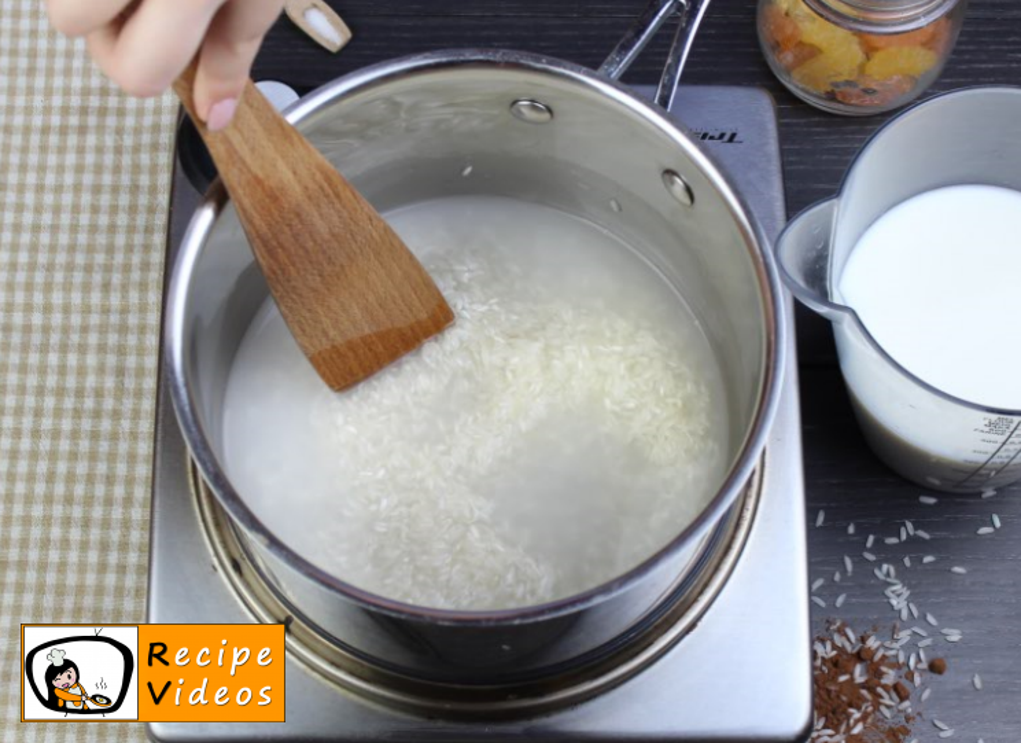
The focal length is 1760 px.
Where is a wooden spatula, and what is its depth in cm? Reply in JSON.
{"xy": [320, 245], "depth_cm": 63.5}
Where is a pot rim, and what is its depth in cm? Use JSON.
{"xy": [575, 599], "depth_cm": 53.8}
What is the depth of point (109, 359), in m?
0.734
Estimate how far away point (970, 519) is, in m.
0.694
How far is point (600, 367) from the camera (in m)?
0.673
